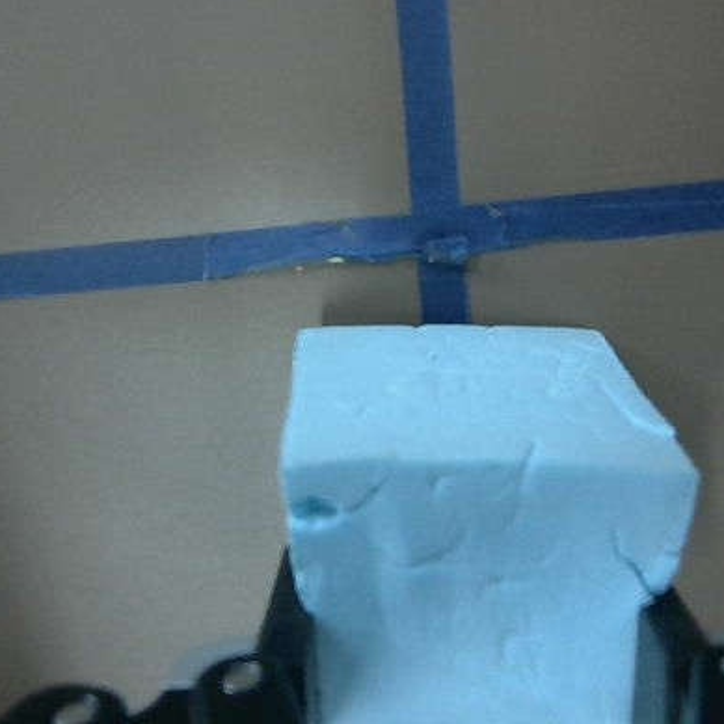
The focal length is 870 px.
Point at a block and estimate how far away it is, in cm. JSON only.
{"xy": [490, 490], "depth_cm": 12.8}
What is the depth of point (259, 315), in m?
0.18
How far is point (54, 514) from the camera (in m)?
0.20
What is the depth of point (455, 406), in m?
0.14
